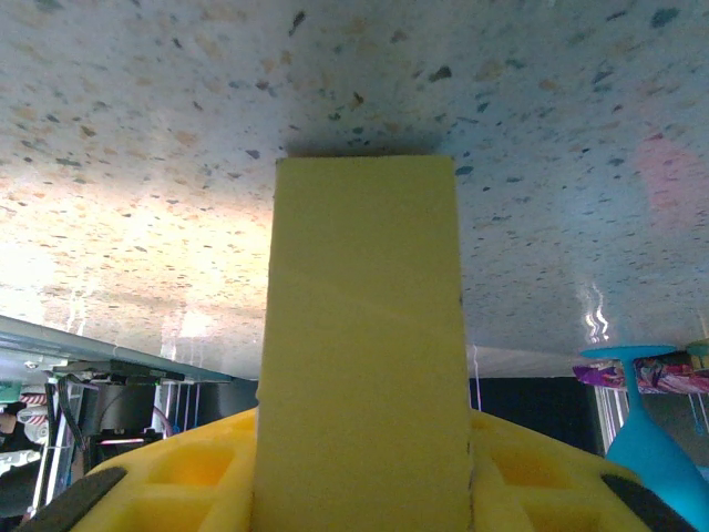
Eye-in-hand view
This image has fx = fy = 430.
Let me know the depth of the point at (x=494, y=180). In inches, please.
3.5 inches
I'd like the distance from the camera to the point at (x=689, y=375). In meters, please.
0.400 meters
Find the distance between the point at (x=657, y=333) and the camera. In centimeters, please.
28.9 centimeters
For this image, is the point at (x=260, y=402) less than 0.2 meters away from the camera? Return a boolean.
True
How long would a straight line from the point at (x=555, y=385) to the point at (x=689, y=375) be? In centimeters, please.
46.8 centimeters
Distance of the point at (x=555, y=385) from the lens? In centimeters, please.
84.2 centimeters
